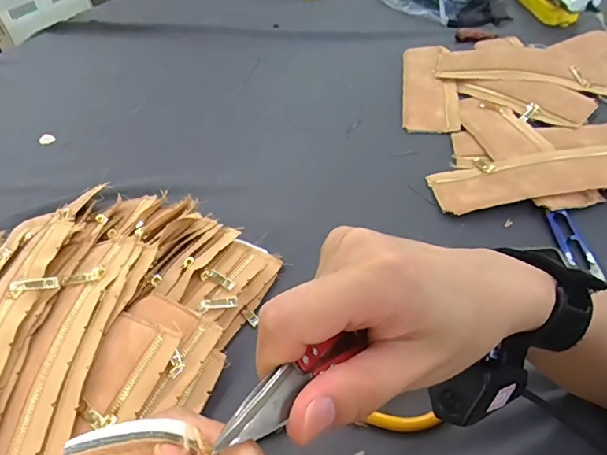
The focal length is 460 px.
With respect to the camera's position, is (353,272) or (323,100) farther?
(323,100)

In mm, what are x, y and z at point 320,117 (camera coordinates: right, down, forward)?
(26, -162, 670)

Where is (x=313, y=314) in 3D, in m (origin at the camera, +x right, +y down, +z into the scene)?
(0.003, 0.027, 0.142)

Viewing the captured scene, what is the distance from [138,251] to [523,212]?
401mm

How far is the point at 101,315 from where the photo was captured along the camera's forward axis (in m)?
0.376

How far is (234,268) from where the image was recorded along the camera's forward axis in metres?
0.446

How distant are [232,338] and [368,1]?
784 millimetres

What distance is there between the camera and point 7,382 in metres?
0.340

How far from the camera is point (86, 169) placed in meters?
0.666

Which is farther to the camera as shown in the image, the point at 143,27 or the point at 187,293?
the point at 143,27

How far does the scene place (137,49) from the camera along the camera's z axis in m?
0.892

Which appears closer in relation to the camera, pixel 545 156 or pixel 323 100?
pixel 545 156

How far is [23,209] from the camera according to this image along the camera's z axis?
1.985 feet

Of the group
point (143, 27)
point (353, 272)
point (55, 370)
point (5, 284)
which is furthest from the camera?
point (143, 27)

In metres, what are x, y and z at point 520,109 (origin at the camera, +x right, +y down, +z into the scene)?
(0.302, -0.164, 0.631)

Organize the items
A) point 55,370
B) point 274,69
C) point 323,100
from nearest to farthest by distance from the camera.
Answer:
point 55,370 → point 323,100 → point 274,69

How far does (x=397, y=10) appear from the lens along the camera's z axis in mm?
893

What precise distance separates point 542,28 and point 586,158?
395 mm

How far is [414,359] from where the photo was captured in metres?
0.158

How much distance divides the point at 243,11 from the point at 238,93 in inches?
11.43

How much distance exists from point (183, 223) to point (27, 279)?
0.472 feet

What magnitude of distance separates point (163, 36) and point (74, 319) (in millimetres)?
721

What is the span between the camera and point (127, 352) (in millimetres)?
362
